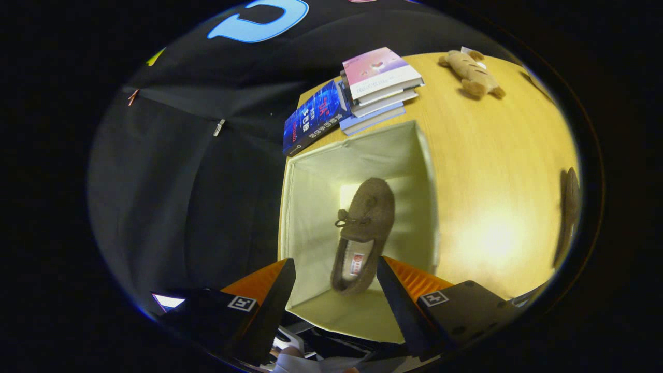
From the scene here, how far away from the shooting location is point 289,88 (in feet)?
2.19

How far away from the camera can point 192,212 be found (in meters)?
0.57

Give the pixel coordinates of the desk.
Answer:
[492,171]

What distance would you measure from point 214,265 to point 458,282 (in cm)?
90.8

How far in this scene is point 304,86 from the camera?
66.8 centimetres

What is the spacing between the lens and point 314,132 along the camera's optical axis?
43.3cm

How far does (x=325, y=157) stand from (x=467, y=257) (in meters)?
0.31

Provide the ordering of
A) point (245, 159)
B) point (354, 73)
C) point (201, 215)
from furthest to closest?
point (245, 159), point (201, 215), point (354, 73)

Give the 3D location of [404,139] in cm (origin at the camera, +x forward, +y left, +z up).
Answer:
(17.6, -7.8, 7.1)

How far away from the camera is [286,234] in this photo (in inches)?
9.10

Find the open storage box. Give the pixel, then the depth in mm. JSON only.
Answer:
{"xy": [311, 206], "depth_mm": 281}

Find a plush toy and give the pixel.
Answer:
[471, 72]

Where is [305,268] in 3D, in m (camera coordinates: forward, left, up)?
(0.254, 0.053, -0.143)

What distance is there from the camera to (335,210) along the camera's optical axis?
0.35 metres

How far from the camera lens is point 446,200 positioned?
0.26 meters

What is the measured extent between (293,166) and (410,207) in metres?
0.22

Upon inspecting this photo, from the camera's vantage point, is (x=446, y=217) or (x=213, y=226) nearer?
(x=446, y=217)

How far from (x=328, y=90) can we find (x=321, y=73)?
316 millimetres

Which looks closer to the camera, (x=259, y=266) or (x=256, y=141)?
(x=259, y=266)

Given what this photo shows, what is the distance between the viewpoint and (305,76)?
1.936 ft
